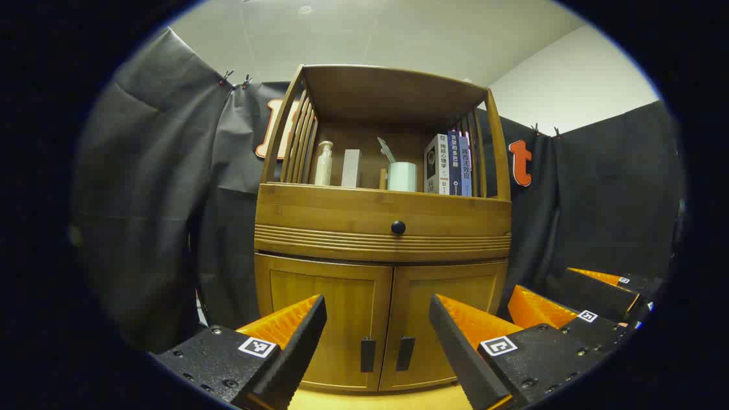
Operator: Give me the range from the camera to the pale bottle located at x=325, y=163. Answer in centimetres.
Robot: 57.2
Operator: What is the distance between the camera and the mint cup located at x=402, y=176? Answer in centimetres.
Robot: 47.3
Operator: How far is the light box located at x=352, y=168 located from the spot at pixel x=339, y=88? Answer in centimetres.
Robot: 27.7
